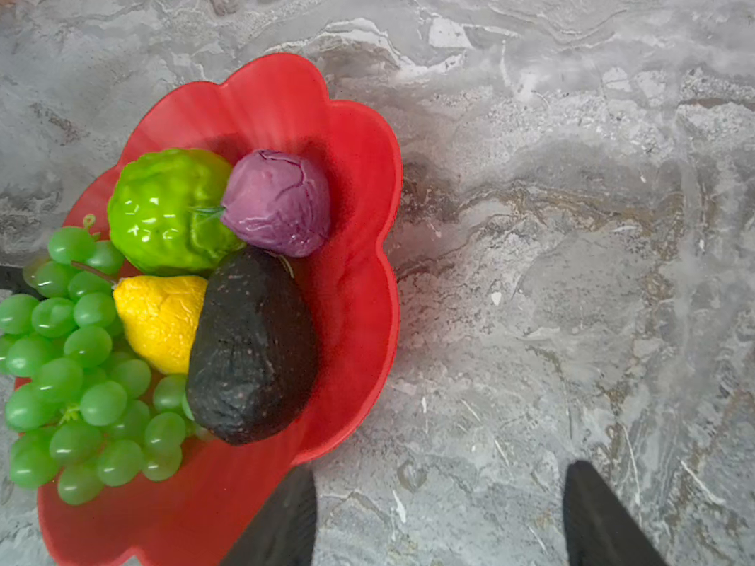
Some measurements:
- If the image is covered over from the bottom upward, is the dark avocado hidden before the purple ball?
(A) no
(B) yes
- (B)
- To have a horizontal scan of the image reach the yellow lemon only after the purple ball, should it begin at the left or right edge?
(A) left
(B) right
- (B)
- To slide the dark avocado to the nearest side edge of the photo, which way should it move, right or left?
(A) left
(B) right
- (A)
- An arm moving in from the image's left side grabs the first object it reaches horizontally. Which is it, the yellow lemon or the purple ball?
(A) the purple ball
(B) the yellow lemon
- (B)
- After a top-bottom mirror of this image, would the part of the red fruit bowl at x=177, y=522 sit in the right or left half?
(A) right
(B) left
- (B)
